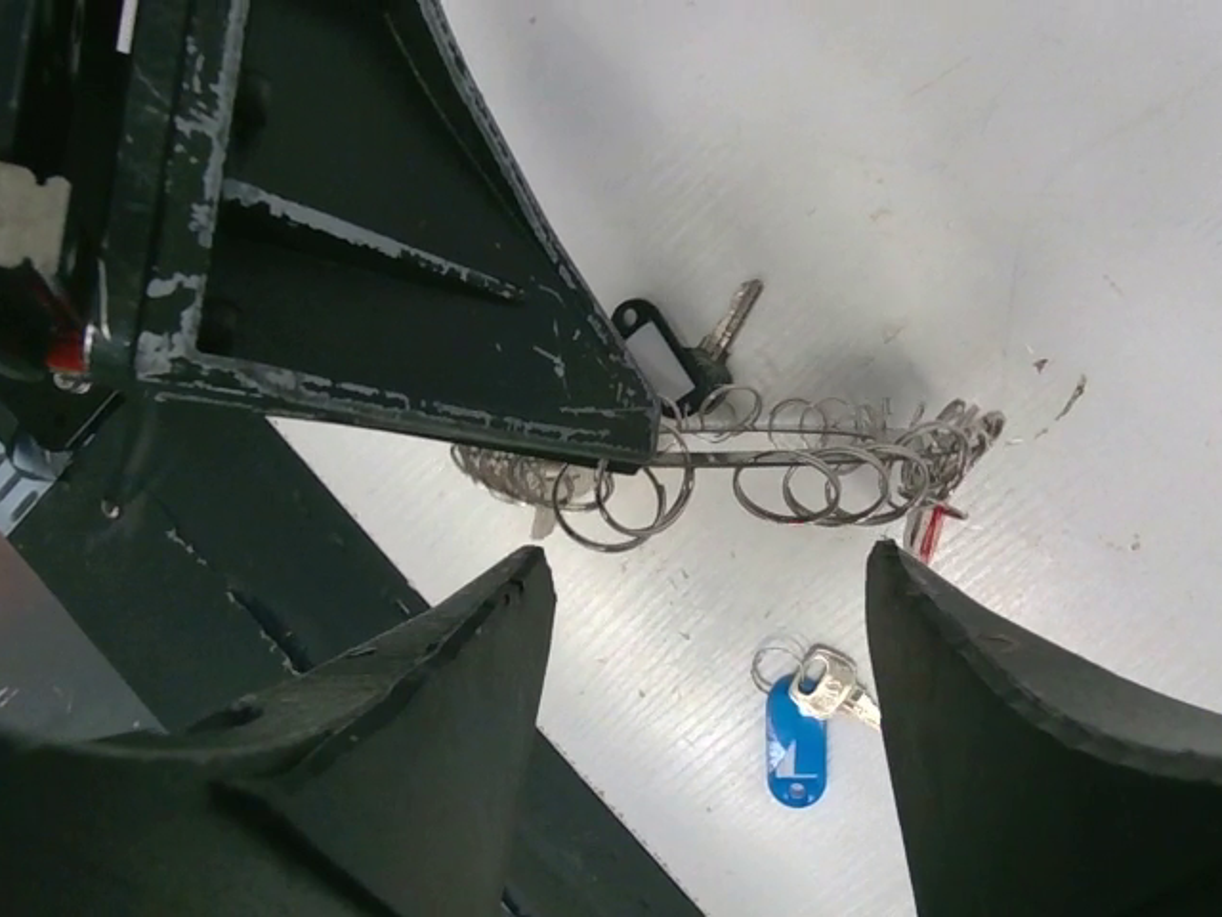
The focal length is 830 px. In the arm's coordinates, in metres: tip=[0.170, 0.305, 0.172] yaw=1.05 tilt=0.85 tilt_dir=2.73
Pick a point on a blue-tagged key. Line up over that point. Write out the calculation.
Blue-tagged key: pixel (793, 726)
Where the gripper would land: (769, 497)
Offset right in the picture ≈ 0.008 m
Offset up in the picture ≈ -0.086 m
Picture right, in the arm's axes = (cos(yaw), sin(yaw)) = (cos(1.05), sin(1.05)) = (0.498, 0.867)
Picture up, in the arm's axes = (-sin(yaw), cos(yaw)) = (-0.867, 0.498)
Move = offset right * picture right + offset up * picture up = 0.008 * (0.498, 0.867) + (-0.086) * (-0.867, 0.498) = (0.079, -0.036) m
Target = tip + move = (0.170, 0.305) + (0.079, -0.036) = (0.249, 0.269) m
Distance to move = sqrt(0.079^2 + (-0.036)^2) = 0.087 m
Lined up before the move (within 0.02 m)? 0.087 >= 0.02, so no
